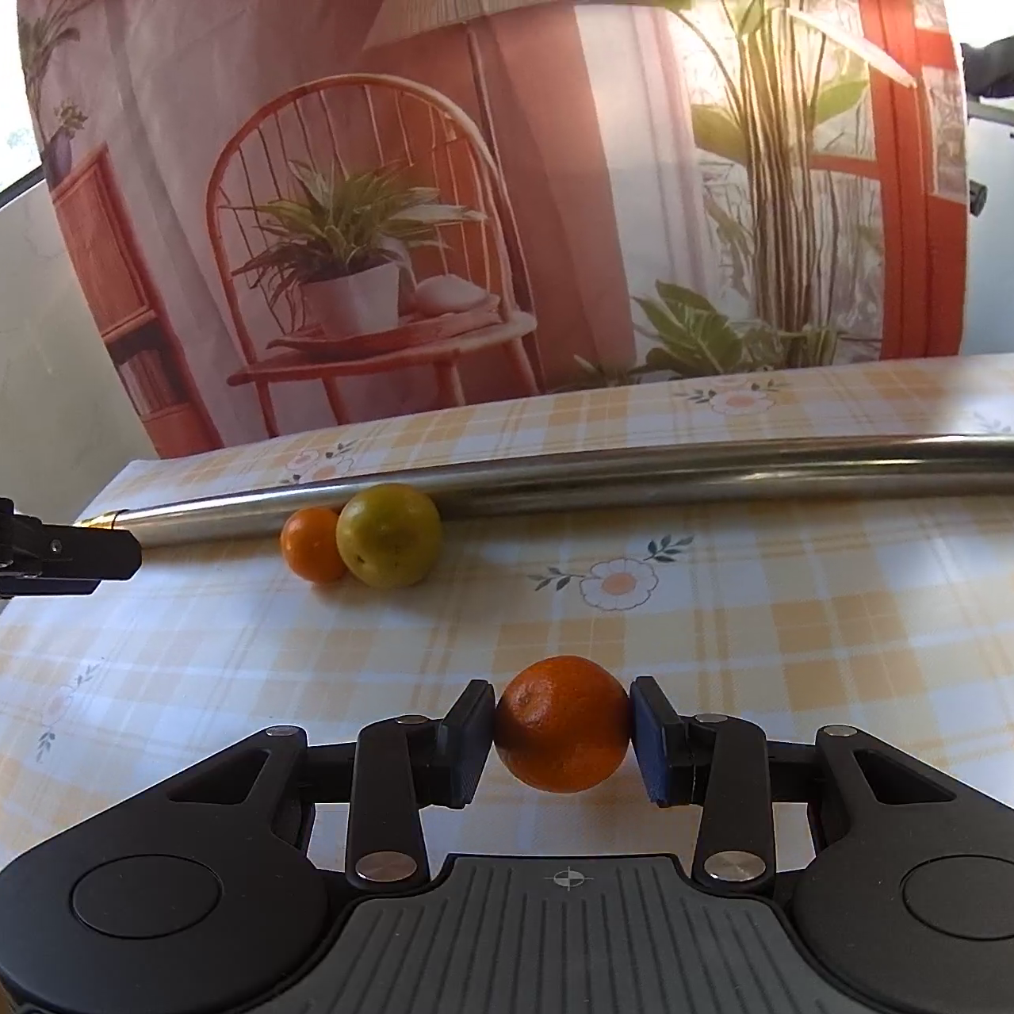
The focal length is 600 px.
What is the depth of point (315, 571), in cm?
26.7
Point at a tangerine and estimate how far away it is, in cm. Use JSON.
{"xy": [560, 732], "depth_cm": 12.2}
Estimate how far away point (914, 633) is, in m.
0.188
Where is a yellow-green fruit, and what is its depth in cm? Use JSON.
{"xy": [388, 527], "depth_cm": 24.0}
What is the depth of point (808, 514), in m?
0.247
